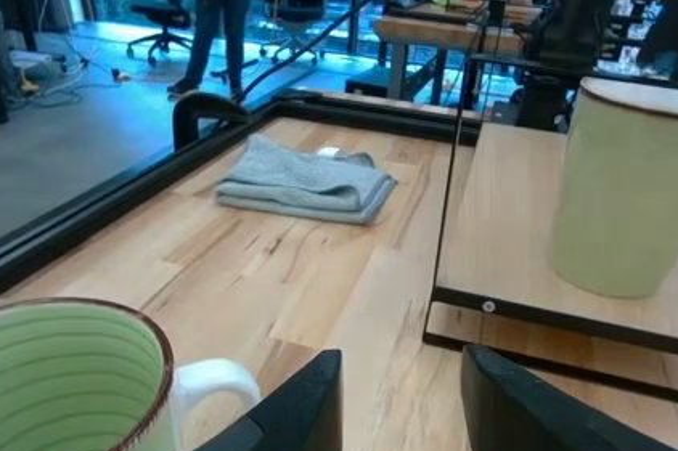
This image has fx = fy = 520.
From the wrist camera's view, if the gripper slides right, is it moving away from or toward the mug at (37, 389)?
away from
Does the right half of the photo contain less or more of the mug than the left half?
less
